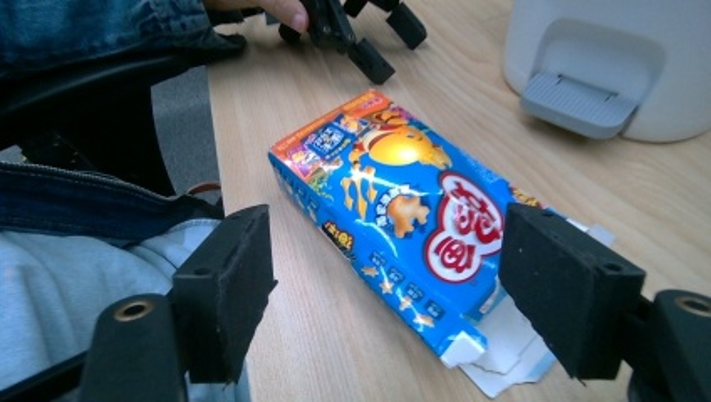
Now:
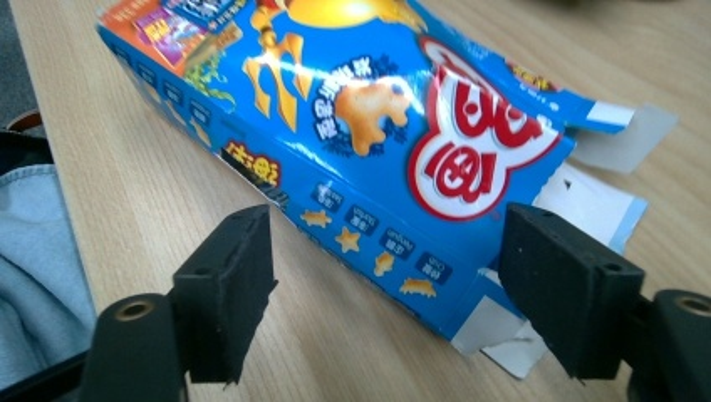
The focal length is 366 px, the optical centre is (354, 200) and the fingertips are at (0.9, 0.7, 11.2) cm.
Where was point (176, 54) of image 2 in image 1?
[306, 171]
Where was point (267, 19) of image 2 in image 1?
[357, 156]
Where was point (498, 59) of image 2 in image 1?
[504, 183]
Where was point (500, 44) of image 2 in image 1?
[518, 168]
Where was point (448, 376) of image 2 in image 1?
[441, 385]
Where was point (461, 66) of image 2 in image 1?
[471, 189]
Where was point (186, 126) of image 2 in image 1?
[304, 209]
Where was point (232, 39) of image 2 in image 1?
[337, 165]
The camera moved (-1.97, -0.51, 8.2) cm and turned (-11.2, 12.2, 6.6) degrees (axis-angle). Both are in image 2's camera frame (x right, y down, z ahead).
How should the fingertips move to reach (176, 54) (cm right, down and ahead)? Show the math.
In image 1: (306, 171)
Lens distortion: small
Corrected for the turn = (306, 171) rotated by (11.2, -12.2, -6.6) degrees = (212, 104)
Shift in y = 104 - 54 = 50 px
Pixels from centre = 104 - 200 = -96 px
Depth = (focal length * move down - pixels from centre * move ahead) / shift = (366 * (-0.51) - (-96) * 8.2) / 50 = (-186.66 - (-787.2)) / 50 = 600.54 / 50 = 12.0 cm
Right of the camera = (x - centre x) * depth / focal length = (176 - 354) * 12.0 / 366 = -5.8 cm
Down from the camera = (y - centre y) * depth / focal length = (54 - 200) * 12.0 / 366 = -4.8 cm
Offset = (right, down, depth) - fingertips = (-5.8, -4.8, 12.0) - (0.9, 0.7, 11.2) = (-6.7, -5.5, 0.8) cm
If I closed now, would that point be between the fingertips? no
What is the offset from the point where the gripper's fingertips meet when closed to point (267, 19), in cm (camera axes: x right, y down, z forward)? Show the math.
In image 1: (357, 156)
Lens distortion: small
Corrected for the turn = (357, 156) rotated by (11.2, -12.2, -6.6) degrees = (266, 83)
Shift in y = 83 - 19 = 64 px
Pixels from centre = 83 - 200 = -117 px
Depth = (focal length * move down - pixels from centre * move ahead) / shift = (366 * (-0.51) - (-117) * 8.2) / 64 = (-186.66 - (-959.4)) / 64 = 772.74 / 64 = 12.1 cm
Right of the camera = (x - centre x) * depth / focal length = (267 - 354) * 12.1 / 366 = -2.9 cm
Down from the camera = (y - centre y) * depth / focal length = (19 - 200) * 12.1 / 366 = -6.0 cm
Offset = (right, down, depth) - fingertips = (-2.9, -6.0, 12.1) - (0.9, 0.7, 11.2) = (-3.8, -6.7, 0.9) cm
If I closed now, would that point be between the fingertips? no
